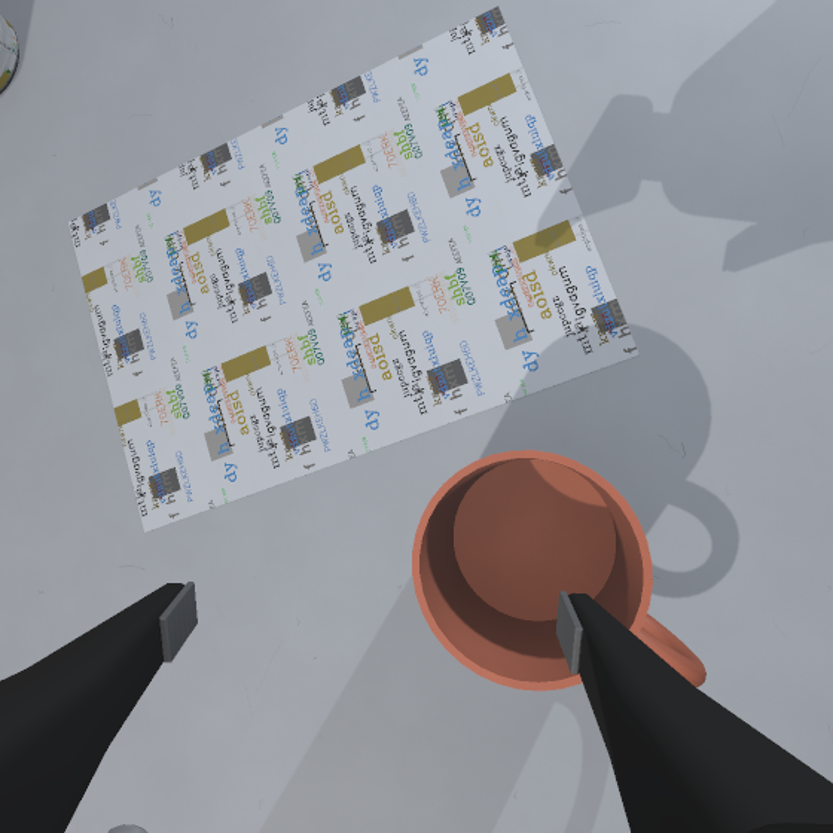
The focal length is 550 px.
Relative to the jaws, the side-to-side position of the sheet of paper at pixel (345, 278) is 3.5 cm to the left.
The along-axis distance from the fingertips to the sheet of paper at pixel (345, 278) works out to 21.4 cm.
In the photo, the surface at (174, 702) is found to the left of the gripper.
